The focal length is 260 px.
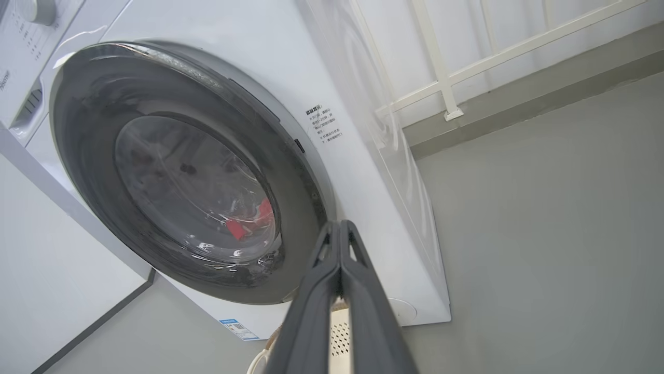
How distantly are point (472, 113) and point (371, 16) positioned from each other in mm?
587

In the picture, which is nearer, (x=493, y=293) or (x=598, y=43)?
(x=493, y=293)

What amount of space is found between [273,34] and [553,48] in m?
1.30

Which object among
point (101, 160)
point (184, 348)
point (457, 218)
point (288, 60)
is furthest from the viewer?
point (184, 348)

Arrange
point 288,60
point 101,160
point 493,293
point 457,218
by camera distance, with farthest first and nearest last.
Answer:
point 457,218 > point 493,293 > point 101,160 > point 288,60

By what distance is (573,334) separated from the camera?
40.8 centimetres

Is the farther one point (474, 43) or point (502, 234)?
point (474, 43)

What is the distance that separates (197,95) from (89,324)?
1914 mm

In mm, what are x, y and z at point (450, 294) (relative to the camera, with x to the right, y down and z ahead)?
(271, 195, 581)

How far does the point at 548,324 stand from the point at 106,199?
31.92 inches

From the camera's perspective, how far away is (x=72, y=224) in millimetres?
1382

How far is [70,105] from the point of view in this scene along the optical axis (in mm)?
317

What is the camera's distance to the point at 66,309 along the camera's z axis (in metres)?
1.40

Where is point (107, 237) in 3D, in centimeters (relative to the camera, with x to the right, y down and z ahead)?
(-127.8, 15.9, 142.1)

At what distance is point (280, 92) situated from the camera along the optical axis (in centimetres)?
30.2

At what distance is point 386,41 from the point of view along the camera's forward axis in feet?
3.53

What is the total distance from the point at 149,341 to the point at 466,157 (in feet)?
5.06

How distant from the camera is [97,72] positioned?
286mm

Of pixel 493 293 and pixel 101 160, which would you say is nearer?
pixel 101 160

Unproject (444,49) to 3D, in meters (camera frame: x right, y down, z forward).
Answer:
(0.472, -0.668, 1.049)

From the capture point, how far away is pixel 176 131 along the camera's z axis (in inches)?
15.50

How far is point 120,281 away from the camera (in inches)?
61.16

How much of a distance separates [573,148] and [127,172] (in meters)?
1.11
